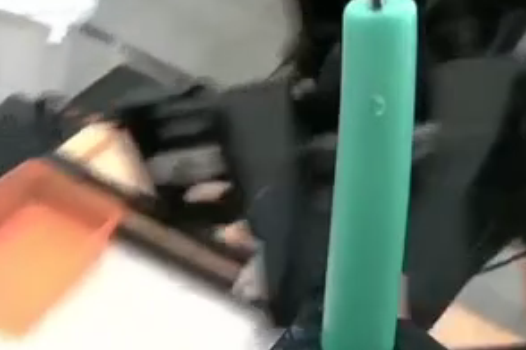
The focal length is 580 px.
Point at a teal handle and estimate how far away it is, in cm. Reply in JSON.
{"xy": [380, 29], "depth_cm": 8.0}
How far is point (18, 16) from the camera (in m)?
1.468
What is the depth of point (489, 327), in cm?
81.7
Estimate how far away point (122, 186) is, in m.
0.777
